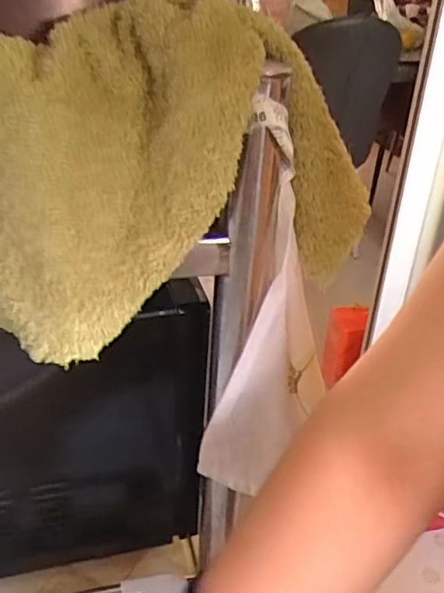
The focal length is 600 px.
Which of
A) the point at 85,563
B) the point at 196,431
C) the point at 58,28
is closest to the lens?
the point at 58,28

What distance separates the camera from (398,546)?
0.31 metres

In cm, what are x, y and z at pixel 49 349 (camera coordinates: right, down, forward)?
(-7.7, 2.4, 26.9)

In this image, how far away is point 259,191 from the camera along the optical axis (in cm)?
31.4

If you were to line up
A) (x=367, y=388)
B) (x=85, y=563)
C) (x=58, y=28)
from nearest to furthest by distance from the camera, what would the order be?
(x=58, y=28) → (x=367, y=388) → (x=85, y=563)

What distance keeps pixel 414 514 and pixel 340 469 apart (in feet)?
0.17

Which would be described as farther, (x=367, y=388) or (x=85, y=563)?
(x=85, y=563)

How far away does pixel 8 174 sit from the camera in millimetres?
251

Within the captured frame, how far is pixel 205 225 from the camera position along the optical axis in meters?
0.26

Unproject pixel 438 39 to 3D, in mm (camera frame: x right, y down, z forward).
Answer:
(387, -456, 1097)

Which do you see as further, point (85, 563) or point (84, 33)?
point (85, 563)

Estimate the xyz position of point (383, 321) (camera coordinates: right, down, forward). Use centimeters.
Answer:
(39.2, 6.1, 143.5)

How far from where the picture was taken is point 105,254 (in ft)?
0.85

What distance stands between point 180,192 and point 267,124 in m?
0.06

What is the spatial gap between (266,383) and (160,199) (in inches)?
6.32

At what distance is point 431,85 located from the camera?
45.13 inches

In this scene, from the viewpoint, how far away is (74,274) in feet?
0.84

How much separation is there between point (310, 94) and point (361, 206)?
63mm

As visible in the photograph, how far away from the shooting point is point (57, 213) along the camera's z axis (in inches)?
9.93

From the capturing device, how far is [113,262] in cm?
26.0

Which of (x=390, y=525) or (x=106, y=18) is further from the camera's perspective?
(x=390, y=525)

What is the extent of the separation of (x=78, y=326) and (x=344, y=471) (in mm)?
147

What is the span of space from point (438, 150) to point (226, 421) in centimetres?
104.0
